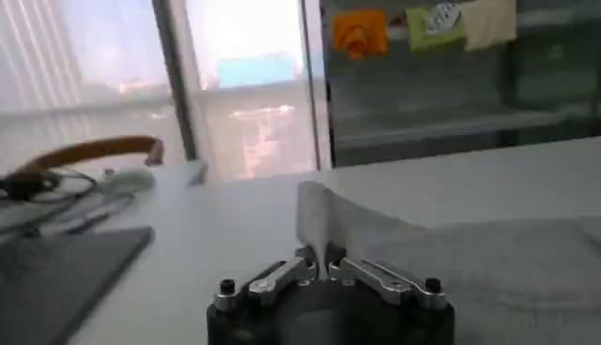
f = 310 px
(1) Out of the surface at (571, 226) and the surface at (544, 112), which is closer in?
Solution: Going with the surface at (571, 226).
(2) Out of the surface at (341, 136) and the surface at (312, 135), which is closer in?
Solution: Going with the surface at (341, 136).
(3) Out of the surface at (51, 101) and the surface at (511, 127), which is closer in?
Solution: Going with the surface at (511, 127).
(4) Please report the distance between the lens and the surface at (223, 253).
Solution: It's roughly 14.2 in from the lens.
(5) Give the 3D distance separating the surface at (223, 253) and the surface at (511, 127).
Solution: Roughly 48.2 in in a straight line.
(6) The surface at (571, 226) is how far from the surface at (341, 136)?
Solution: I'd say 35.1 in.
(7) If you measured straight from the surface at (51, 101) to the surface at (312, 135) with a ruler, what would you get?
Solution: roughly 55.6 in
